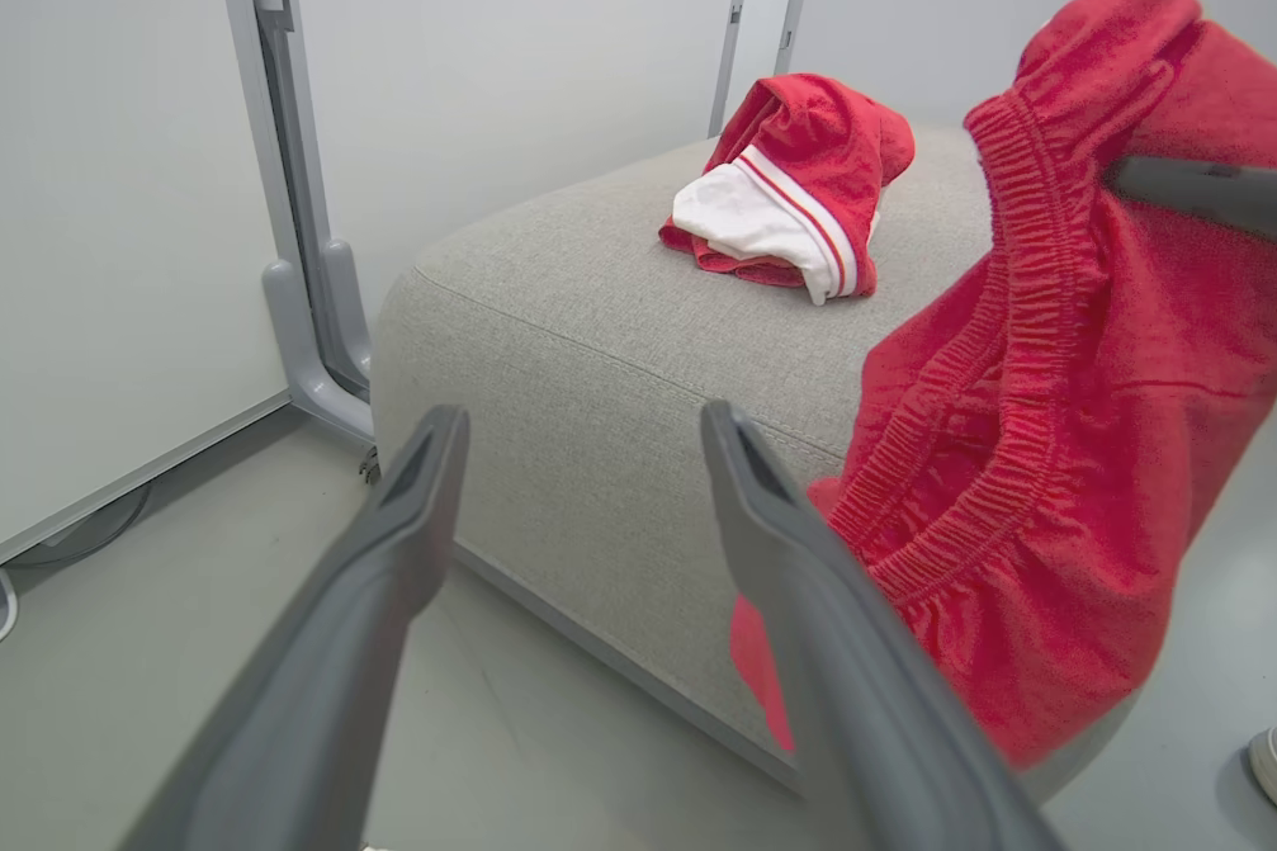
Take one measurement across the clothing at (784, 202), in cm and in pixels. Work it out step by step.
Actual size: about 14.4 cm
Edges: (760, 282), (824, 77)
Size in the image = sqrt((824 - 760)^2 + (282 - 77)^2) = 215 px
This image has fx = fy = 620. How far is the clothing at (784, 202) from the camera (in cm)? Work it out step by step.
Depth = focal length * actual size / size in the image = 620 * 14.4 / 215 = 41.5 cm
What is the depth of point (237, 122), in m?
0.60
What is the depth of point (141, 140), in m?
0.53
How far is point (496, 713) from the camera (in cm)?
53.0
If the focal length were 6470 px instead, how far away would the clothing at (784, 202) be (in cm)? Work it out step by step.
Depth = focal length * actual size / size in the image = 6470 * 14.4 / 215 = 433.3 cm
